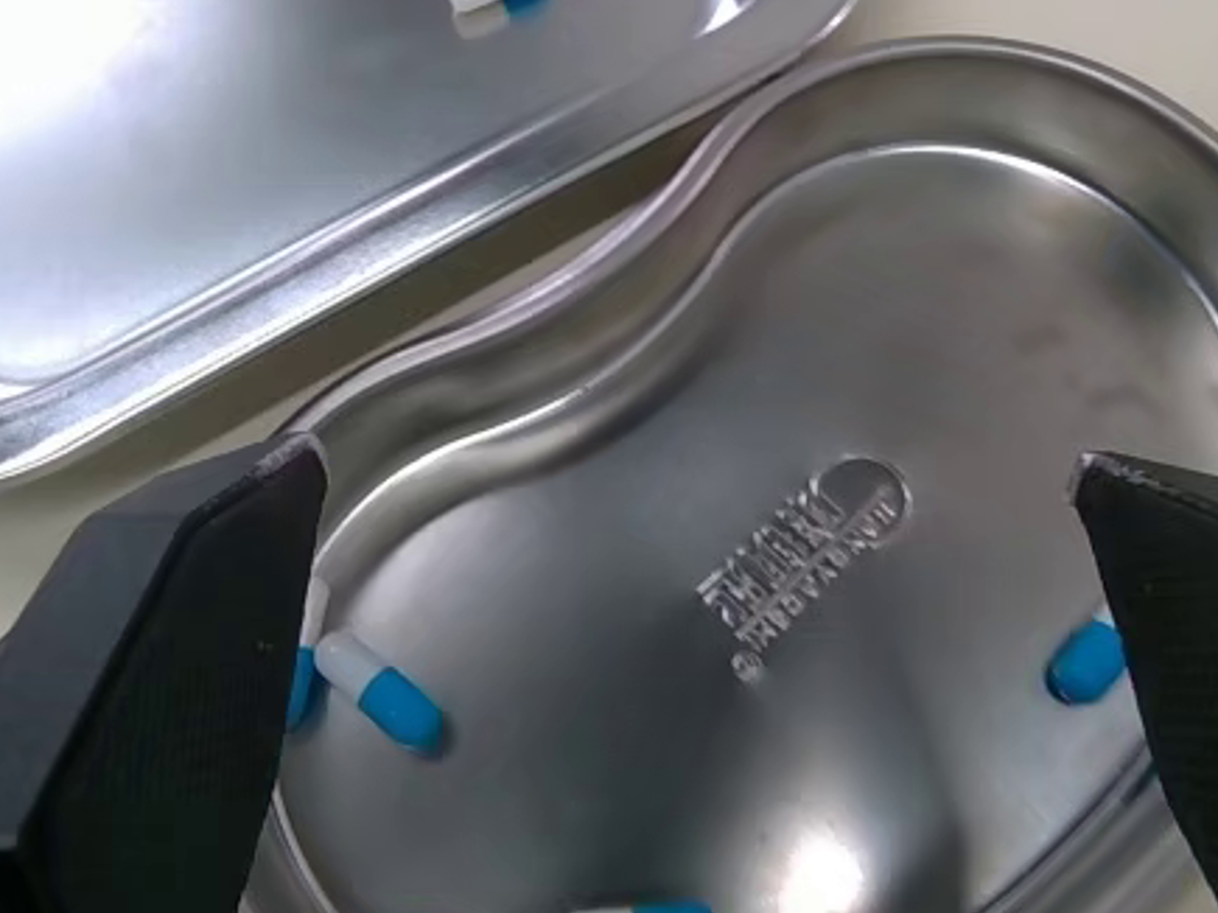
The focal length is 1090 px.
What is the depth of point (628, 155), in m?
0.173
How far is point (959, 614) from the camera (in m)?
0.158
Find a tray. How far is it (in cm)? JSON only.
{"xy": [35, 194], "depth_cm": 19.8}
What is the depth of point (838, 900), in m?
0.141
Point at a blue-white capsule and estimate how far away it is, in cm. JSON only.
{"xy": [393, 704], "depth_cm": 14.8}
